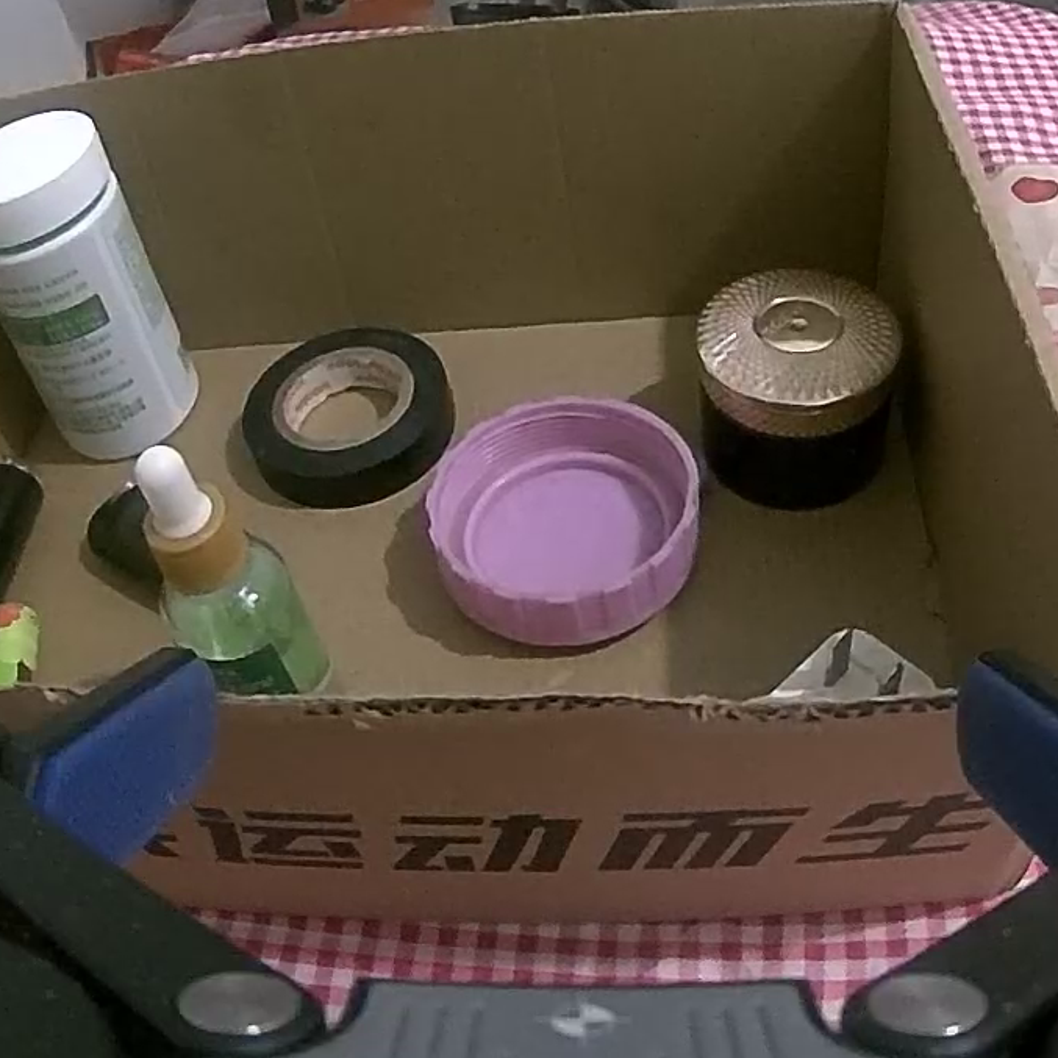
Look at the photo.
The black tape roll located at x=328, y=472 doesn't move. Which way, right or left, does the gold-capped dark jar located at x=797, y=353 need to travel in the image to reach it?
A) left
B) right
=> A)
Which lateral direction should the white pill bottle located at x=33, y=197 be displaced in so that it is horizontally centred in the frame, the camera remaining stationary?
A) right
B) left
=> A)
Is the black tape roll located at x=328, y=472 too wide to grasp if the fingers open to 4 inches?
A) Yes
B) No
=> B)
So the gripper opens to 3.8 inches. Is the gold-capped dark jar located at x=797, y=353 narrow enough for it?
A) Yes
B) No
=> A)
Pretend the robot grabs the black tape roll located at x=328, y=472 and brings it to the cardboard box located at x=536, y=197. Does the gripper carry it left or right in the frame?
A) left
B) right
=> B)
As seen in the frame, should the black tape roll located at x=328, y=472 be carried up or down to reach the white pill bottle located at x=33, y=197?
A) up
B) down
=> A)
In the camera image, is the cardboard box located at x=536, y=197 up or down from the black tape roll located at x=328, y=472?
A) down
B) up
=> B)
